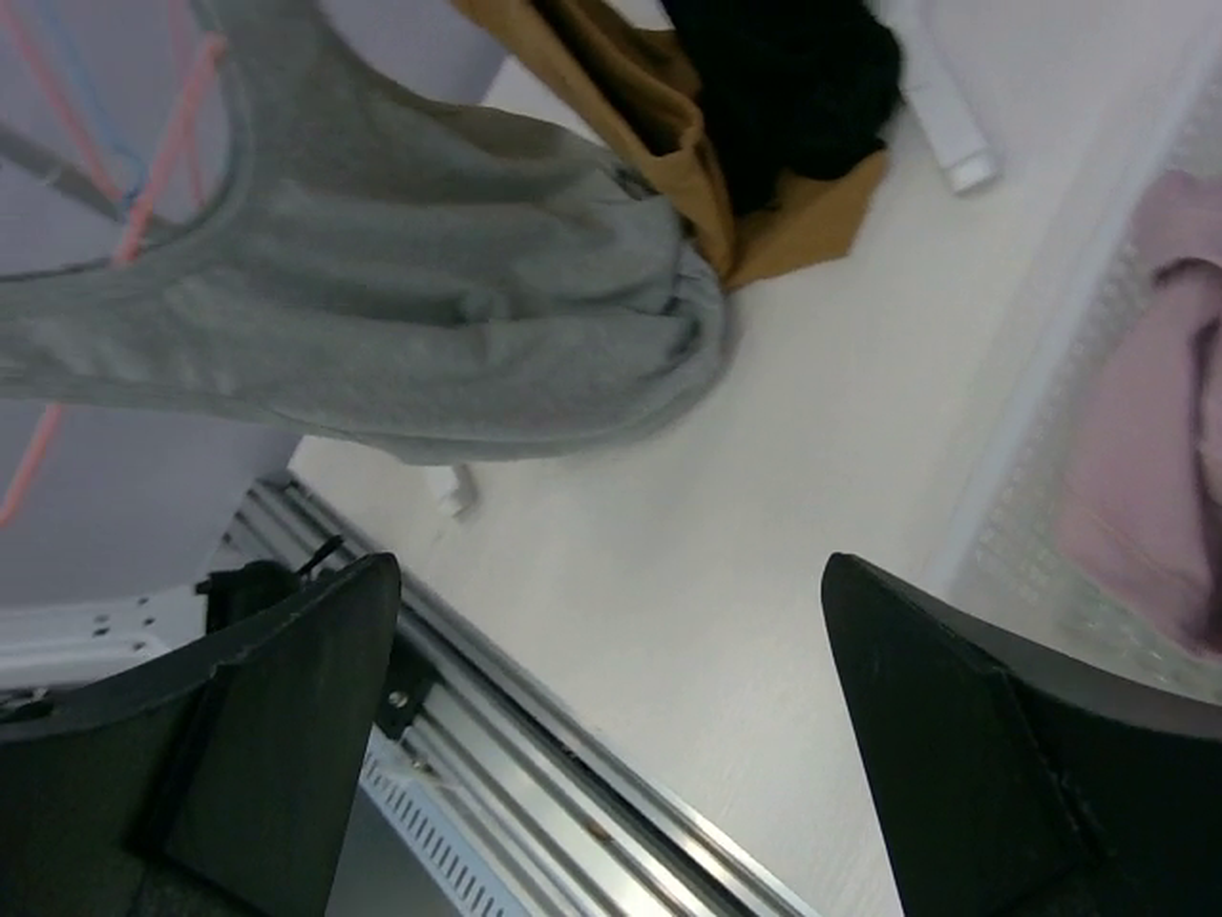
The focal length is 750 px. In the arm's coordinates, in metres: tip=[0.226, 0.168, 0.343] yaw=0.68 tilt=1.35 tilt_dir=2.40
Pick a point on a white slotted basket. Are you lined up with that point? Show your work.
White slotted basket: at (999, 568)
Spot straight below the gripper: (961, 719)
Error right in the image ≈ 0.042 m
Error up in the image ≈ 0.057 m
Image right, in the arm's axes = (cos(yaw), sin(yaw)) = (cos(0.68), sin(0.68)) = (0.778, 0.629)
Image up, in the arm's axes = (-sin(yaw), cos(yaw)) = (-0.629, 0.778)
Move = error right * image right + error up * image up = 0.042 * (0.778, 0.629) + 0.057 * (-0.629, 0.778) = (-0.003, 0.071) m
New position = tip + move = (0.226, 0.168) + (-0.003, 0.071) = (0.223, 0.239) m
Distance to move = sqrt((-0.003)^2 + 0.071^2) = 0.071 m
Lined up (within 0.02 m)? 0.071 >= 0.02, so no
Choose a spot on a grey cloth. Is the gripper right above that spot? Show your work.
Grey cloth: at (417, 277)
Spot straight below the gripper: (961, 719)
Error right in the image ≈ -0.217 m
Error up in the image ≈ 0.245 m
Image right, in the arm's axes = (cos(yaw), sin(yaw)) = (cos(0.68), sin(0.68)) = (0.778, 0.629)
Image up, in the arm's axes = (-sin(yaw), cos(yaw)) = (-0.629, 0.778)
Move = error right * image right + error up * image up = -0.217 * (0.778, 0.629) + 0.245 * (-0.629, 0.778) = (-0.323, 0.054) m
New position = tip + move = (0.226, 0.168) + (-0.323, 0.054) = (-0.097, 0.222) m
Distance to move = sqrt((-0.323)^2 + 0.054^2) = 0.327 m
Lined up (within 0.02 m)? 0.327 >= 0.02, so no
